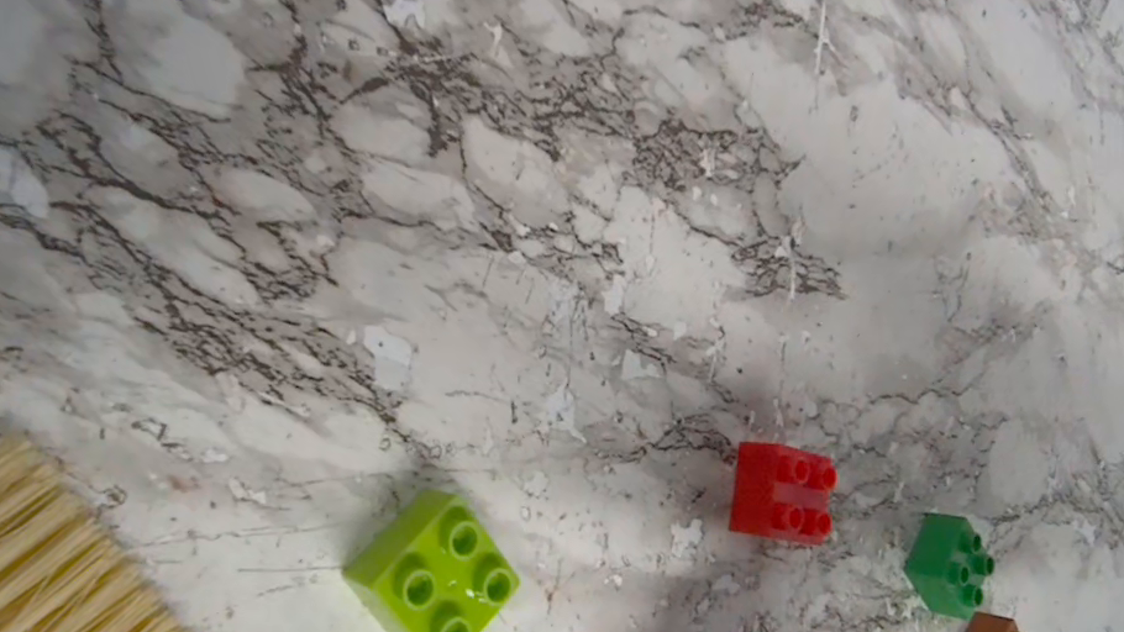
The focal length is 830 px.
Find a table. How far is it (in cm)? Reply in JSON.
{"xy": [292, 1], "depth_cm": 21.3}
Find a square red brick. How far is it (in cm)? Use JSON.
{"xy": [780, 493], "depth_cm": 29.5}
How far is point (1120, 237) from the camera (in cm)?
53.8
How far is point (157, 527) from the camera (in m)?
0.19
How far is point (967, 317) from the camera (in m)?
0.41
